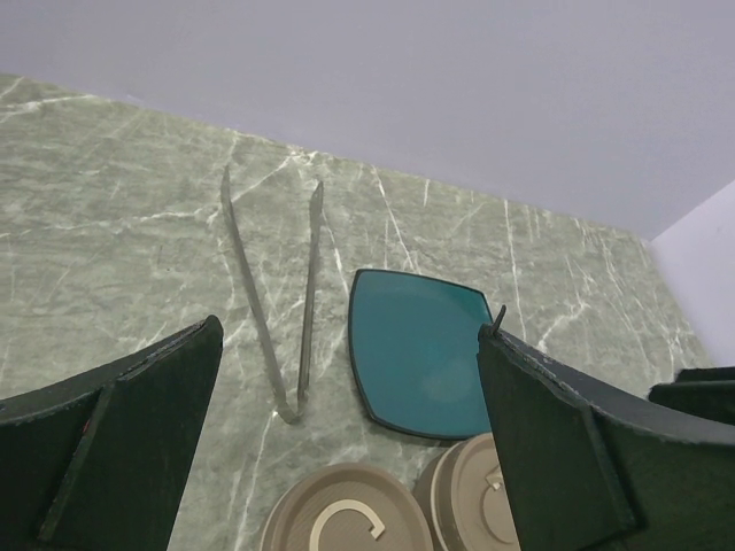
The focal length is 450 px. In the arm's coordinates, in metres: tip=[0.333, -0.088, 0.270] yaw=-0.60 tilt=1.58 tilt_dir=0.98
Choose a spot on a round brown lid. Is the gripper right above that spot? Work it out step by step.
Round brown lid: pixel (348, 505)
Spot straight below the gripper: (217, 505)
Gap right in the image ≈ 0.077 m
Gap up in the image ≈ -0.005 m
Image right, in the arm's axes = (cos(yaw), sin(yaw)) = (cos(-0.60), sin(-0.60)) = (0.825, -0.565)
Image up, in the arm's axes = (-sin(yaw), cos(yaw)) = (0.565, 0.825)
Move = gap right × image right + gap up × image up = 0.077 × (0.825, -0.565) + (-0.005) × (0.565, 0.825) = (0.061, -0.048) m
Goal = tip + move = (0.333, -0.088) + (0.061, -0.048) = (0.394, -0.136) m
Length of the move = √(0.061² + (-0.048)²) = 0.078 m
Lined up (within 0.02 m)? 0.078 ≥ 0.02, so no
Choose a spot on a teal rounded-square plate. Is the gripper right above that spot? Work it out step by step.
Teal rounded-square plate: pixel (415, 324)
Spot straight below the gripper: (217, 505)
Gap right in the image ≈ 0.164 m
Gap up in the image ≈ 0.193 m
Image right, in the arm's axes = (cos(yaw), sin(yaw)) = (cos(-0.60), sin(-0.60)) = (0.825, -0.565)
Image up, in the arm's axes = (-sin(yaw), cos(yaw)) = (0.565, 0.825)
Move = gap right × image right + gap up × image up = 0.164 × (0.825, -0.565) + 0.193 × (0.565, 0.825) = (0.244, 0.067) m
Goal = tip + move = (0.333, -0.088) + (0.244, 0.067) = (0.577, -0.021) m
Length of the move = √(0.244² + 0.067²) = 0.253 m
Lined up (within 0.02 m)? 0.253 ≥ 0.02, so no
